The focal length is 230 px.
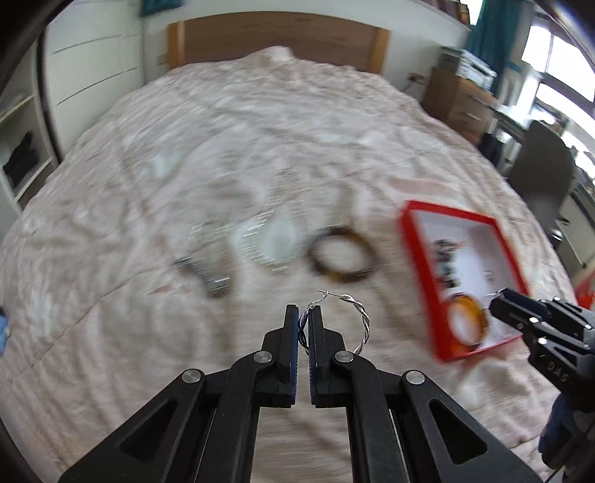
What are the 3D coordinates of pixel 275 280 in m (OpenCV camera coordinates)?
(-0.026, 0.027, 0.222)

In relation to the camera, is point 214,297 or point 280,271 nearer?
point 214,297

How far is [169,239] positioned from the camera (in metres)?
0.239

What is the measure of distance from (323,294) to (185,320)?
0.134m

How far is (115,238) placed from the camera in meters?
0.214

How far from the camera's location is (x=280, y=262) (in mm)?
236

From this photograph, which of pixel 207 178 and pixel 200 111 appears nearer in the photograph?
pixel 207 178

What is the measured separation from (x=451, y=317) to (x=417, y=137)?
589 millimetres

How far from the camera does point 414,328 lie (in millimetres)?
204

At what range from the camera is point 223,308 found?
199mm

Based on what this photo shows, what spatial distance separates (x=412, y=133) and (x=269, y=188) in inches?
21.90

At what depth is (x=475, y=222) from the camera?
0.306 meters

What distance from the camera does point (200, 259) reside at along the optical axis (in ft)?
0.758

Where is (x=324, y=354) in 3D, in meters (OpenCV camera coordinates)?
(0.008, 0.038, 0.080)

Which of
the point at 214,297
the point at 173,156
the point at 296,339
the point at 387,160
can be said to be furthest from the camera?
the point at 387,160

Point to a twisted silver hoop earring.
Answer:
(355, 320)

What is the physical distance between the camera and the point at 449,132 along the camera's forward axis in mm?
646

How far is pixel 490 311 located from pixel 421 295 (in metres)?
0.087

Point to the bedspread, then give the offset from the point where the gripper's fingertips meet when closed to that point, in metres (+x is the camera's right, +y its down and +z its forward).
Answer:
(111, 297), offset (-0.201, 0.012, 0.046)
